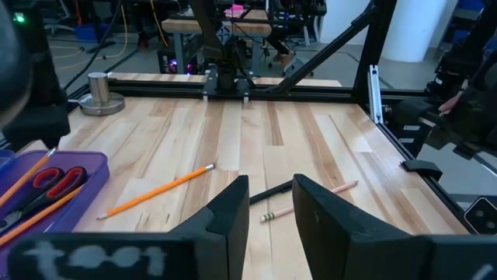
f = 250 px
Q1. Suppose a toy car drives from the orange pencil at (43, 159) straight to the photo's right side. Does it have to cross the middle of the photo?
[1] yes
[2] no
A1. 1

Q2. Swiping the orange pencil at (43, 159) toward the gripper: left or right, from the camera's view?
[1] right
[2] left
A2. 1

